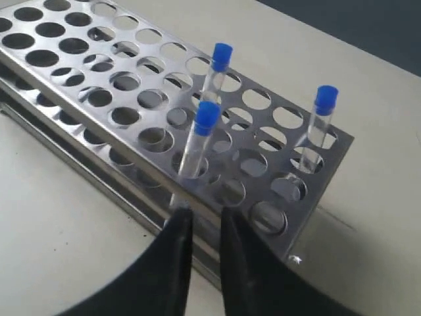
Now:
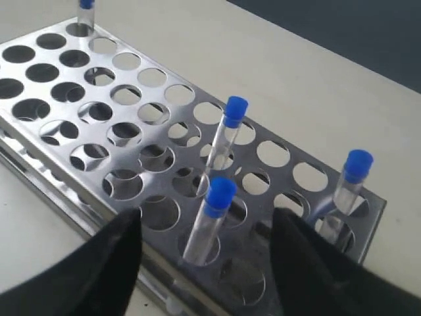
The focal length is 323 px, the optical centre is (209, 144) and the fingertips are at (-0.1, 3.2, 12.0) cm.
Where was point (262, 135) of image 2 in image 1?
[247, 84]
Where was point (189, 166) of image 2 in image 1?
[182, 107]
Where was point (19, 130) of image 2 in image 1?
[32, 73]
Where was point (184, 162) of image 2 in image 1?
[178, 103]
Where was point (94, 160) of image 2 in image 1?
[98, 99]
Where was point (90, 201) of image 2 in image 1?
[96, 130]
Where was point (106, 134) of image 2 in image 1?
[109, 80]
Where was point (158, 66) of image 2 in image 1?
[154, 27]
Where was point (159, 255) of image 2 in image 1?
[157, 171]
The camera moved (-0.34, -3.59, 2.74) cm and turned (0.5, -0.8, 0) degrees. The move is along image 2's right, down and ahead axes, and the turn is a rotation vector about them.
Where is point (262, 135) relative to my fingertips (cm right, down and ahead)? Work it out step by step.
Same point in image 1: (247, 84)
Lens distortion: small
Corrected for the turn = (247, 84) rotated by (-0.5, 0.8, 0) degrees = (252, 87)
Parallax in y = 87 − 135 = -48 px
Pixels from centre = 87 − 144 = -57 px
Depth = (focal length × move down − pixels from centre × move ahead) ÷ parallax = (323 × (-3.59) − (-57) × 2.74) ÷ (-48) = (-1159.57 − (-156.18)) ÷ (-48) = -1003.39 ÷ (-48) = 20.9 cm
Right of the camera = (x − centre x) × depth ÷ focal length = (262 − 209) × 20.9 ÷ 323 = 3.4 cm
Down from the camera = (y − centre y) × depth ÷ focal length = (135 − 144) × 20.9 ÷ 323 = -0.6 cm
Offset = (right, down, depth) − fingertips = (3.4, -0.6, 20.9) − (-0.1, 3.2, 12.0) = (3.5, -3.8, 8.9) cm
Between the fingers? no
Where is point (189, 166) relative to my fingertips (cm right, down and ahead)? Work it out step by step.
Same point in image 1: (182, 107)
Lens distortion: small
Corrected for the turn = (182, 107) rotated by (-0.5, 0.8, 0) degrees = (187, 110)
Parallax in y = 110 − 166 = -56 px
Pixels from centre = 110 − 144 = -34 px
Depth = (focal length × move down − pixels from centre × move ahead) ÷ parallax = (323 × (-3.59) − (-34) × 2.74) ÷ (-56) = (-1159.57 − (-93.16)) ÷ (-56) = -1066.41 ÷ (-56) = 19.0 cm
Right of the camera = (x − centre x) × depth ÷ focal length = (189 − 209) × 19.0 ÷ 323 = -1.2 cm
Down from the camera = (y − centre y) × depth ÷ focal length = (166 − 144) × 19.0 ÷ 323 = 1.3 cm
Offset = (right, down, depth) − fingertips = (-1.2, 1.3, 19.0) − (-0.1, 3.2, 12.0) = (-1.1, -1.9, 7.0) cm
Between the fingers? no
